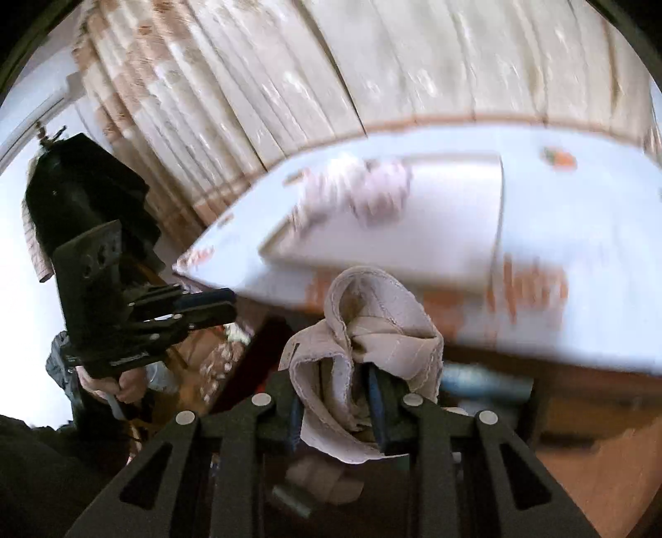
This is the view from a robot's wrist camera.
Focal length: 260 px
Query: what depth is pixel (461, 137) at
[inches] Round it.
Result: 17 inches or so.
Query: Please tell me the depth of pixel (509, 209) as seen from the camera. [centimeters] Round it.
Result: Its depth is about 25 centimeters.
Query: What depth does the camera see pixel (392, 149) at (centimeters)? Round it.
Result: Maybe 52 centimeters.
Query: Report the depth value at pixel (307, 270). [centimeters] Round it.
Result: 33 centimeters, roughly.
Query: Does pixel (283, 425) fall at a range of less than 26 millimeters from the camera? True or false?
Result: False.
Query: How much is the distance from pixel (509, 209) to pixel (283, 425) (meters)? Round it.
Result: The distance is about 0.33 meters.
